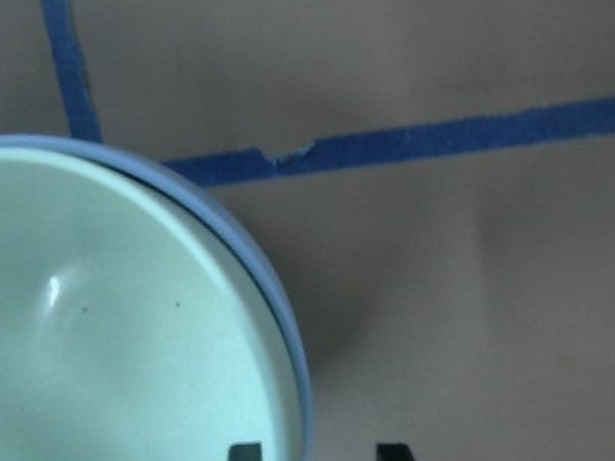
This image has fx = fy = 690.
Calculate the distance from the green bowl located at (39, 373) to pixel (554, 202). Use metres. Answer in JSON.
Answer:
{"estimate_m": 0.160}
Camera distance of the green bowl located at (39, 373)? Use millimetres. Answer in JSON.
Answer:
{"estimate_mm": 207}
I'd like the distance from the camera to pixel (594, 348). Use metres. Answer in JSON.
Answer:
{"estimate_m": 0.209}
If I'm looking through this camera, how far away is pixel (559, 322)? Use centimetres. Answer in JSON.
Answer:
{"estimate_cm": 20.8}
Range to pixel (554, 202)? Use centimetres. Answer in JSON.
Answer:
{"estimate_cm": 19.9}
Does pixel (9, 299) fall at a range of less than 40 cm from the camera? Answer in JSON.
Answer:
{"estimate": true}
